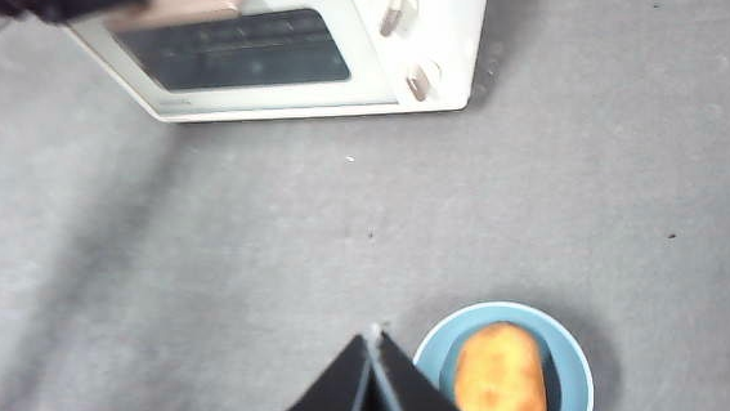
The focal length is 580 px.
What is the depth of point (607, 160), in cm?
49.3
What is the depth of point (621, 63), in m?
0.532
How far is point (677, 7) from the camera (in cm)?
54.0
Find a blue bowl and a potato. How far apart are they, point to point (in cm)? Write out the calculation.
Blue bowl: pixel (567, 375), depth ≈ 40.1 cm
Potato: pixel (498, 378), depth ≈ 39.0 cm
Offset across the image ≈ 4.9 cm
Depth offset = 40.1 - 39.0 = 1.1 cm
Straight-line distance = √(offset across the image² + depth offset²) = √(4.9² + 1.1²) = 5.0 cm
